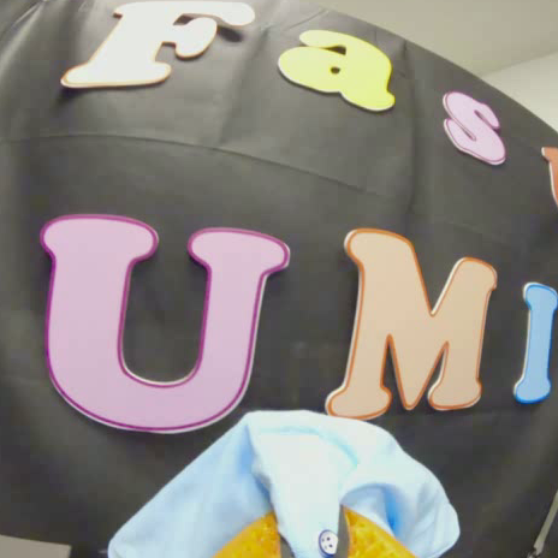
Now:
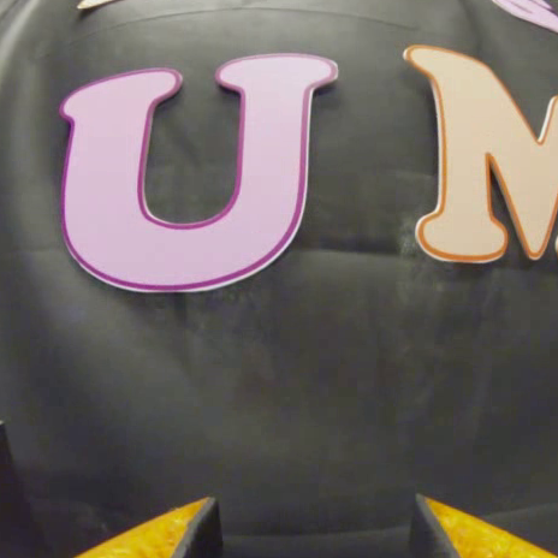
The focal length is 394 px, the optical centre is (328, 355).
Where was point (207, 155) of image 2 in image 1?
[174, 321]
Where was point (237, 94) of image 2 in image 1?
[205, 269]
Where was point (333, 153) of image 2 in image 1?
[269, 327]
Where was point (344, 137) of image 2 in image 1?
[285, 314]
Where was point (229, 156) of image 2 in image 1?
[193, 328]
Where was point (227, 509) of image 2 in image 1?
out of view
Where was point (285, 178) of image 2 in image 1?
[237, 349]
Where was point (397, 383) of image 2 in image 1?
hidden
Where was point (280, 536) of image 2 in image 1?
out of view
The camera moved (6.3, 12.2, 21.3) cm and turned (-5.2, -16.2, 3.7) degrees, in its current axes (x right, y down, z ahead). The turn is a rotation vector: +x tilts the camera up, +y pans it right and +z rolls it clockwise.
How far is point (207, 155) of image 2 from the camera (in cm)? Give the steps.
Same point in image 1: (174, 321)
Lens distortion: too large to triangulate
Depth by eye ≈ 30.6 cm
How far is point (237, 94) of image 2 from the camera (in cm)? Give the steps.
Same point in image 1: (205, 269)
Lens distortion: too large to triangulate
Depth by eye ≈ 29.4 cm
